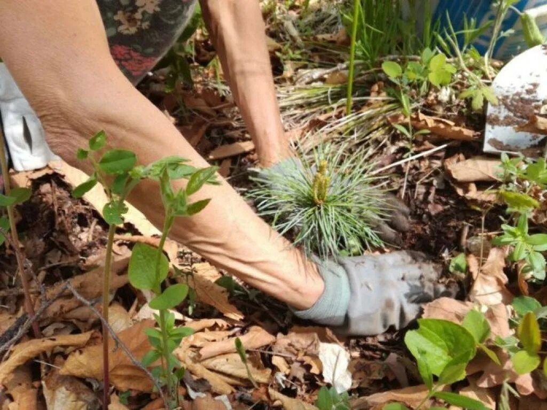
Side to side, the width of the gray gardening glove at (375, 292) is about 101 millimetres.
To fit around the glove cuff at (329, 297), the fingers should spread 80 millimetres.
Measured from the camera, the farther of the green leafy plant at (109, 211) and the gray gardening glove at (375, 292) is the gray gardening glove.
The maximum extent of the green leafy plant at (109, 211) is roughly 253 millimetres.
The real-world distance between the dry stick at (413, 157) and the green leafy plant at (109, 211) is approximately 592 millimetres.
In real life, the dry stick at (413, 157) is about 131 millimetres long.
